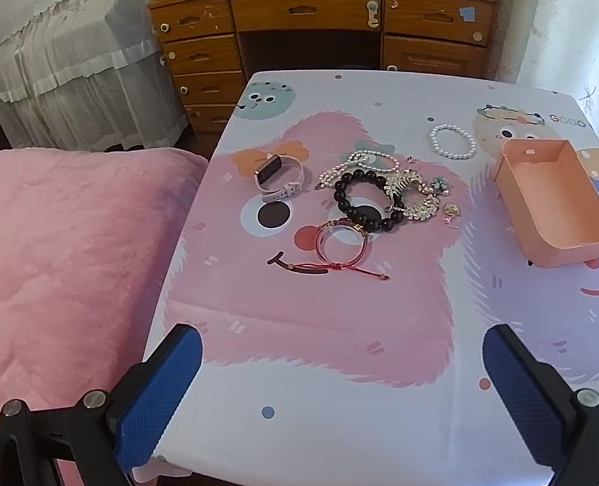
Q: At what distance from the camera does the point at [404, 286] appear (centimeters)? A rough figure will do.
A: 36 cm
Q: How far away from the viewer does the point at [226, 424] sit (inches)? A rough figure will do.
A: 12 in
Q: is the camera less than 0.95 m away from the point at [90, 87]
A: no
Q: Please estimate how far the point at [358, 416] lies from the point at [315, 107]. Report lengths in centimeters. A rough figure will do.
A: 47 cm
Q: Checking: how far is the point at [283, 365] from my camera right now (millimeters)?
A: 337 mm
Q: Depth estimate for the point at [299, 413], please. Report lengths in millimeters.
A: 309 mm
